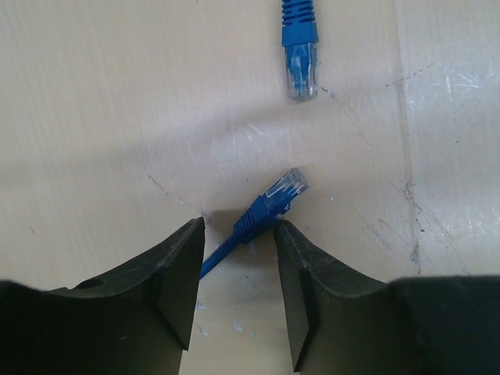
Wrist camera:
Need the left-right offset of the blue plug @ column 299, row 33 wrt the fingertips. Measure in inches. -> Roughly 1.0 inches right for the blue plug @ column 299, row 33.
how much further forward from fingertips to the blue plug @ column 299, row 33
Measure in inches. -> Looks like 1.7 inches.
